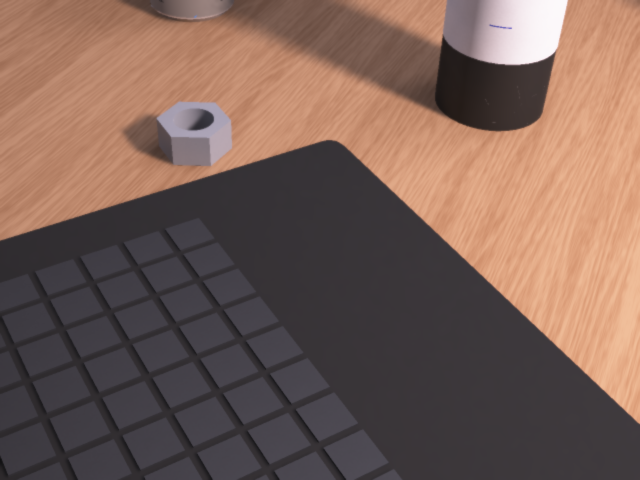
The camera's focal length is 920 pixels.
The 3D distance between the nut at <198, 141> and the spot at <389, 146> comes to 9.9 centimeters.
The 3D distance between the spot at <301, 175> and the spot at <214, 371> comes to 12.8 centimeters.
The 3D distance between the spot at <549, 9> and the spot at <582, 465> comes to 23.5 centimeters.
